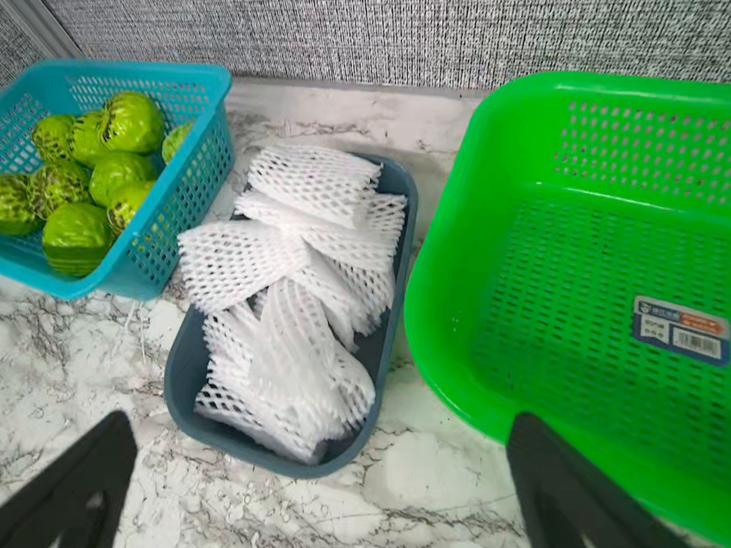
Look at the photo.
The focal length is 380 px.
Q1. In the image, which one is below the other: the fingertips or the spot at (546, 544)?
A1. The spot at (546, 544).

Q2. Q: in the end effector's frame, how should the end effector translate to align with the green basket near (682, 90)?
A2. Right by 25.4 cm and up by 4.3 cm.

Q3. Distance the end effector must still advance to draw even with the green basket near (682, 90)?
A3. 22.5 cm.

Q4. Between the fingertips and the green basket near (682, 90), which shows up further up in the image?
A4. The green basket near (682, 90).

